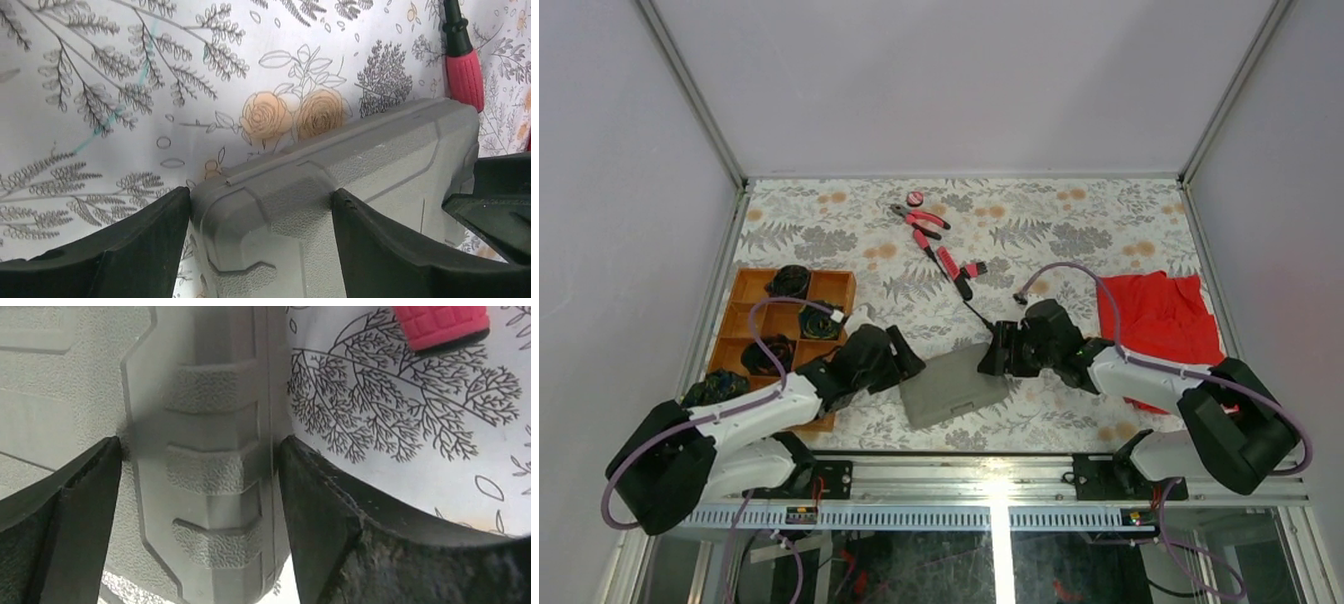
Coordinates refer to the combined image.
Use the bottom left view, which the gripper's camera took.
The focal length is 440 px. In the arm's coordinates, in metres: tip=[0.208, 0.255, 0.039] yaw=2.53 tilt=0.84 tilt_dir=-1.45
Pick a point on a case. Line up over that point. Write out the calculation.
Case: at (118, 386)
Going straight down, the gripper lands at: (198, 445)
Gap right in the image ≈ -0.021 m
Gap up in the image ≈ 0.021 m
Image right, in the arm's axes = (cos(yaw), sin(yaw)) = (cos(2.53), sin(2.53)) = (-0.819, 0.574)
Image up, in the arm's axes = (-sin(yaw), cos(yaw)) = (-0.574, -0.819)
Move = gap right × image right + gap up × image up = -0.021 × (-0.819, 0.574) + 0.021 × (-0.574, -0.819) = (0.005, -0.029) m
Goal = tip + move = (0.208, 0.255) + (0.005, -0.029) = (0.213, 0.226) m
Distance to move = √(0.005² + (-0.029)²) = 0.029 m
Lined up already (within 0.02 m)? 0.029 ≥ 0.02, so no
